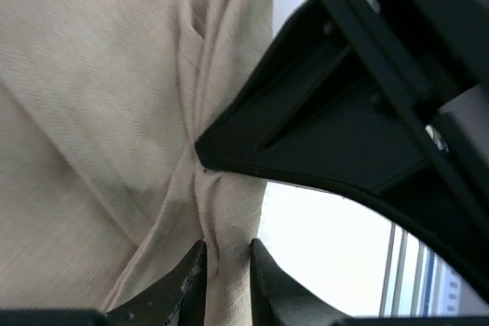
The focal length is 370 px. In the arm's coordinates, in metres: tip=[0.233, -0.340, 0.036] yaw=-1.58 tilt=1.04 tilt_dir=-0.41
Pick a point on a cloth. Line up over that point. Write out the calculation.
Cloth: at (76, 88)
Going straight down, the gripper lands at: (218, 246)
Error right in the picture ~ -0.055 m
Error up in the picture ~ 0.062 m
Picture right, in the arm's axes = (cos(yaw), sin(yaw)) = (cos(-1.58), sin(-1.58)) = (-0.009, -1.000)
Picture up, in the arm's axes = (-sin(yaw), cos(yaw)) = (1.000, -0.009)
Move = error right * picture right + error up * picture up = -0.055 * (-0.009, -1.000) + 0.062 * (1.000, -0.009) = (0.062, 0.054) m
Goal = tip + move = (0.233, -0.340) + (0.062, 0.054) = (0.295, -0.286) m
Length of the move = sqrt(0.062**2 + 0.054**2) = 0.082 m
Lined up before the move (within 0.02 m)? 0.082 >= 0.02, so no
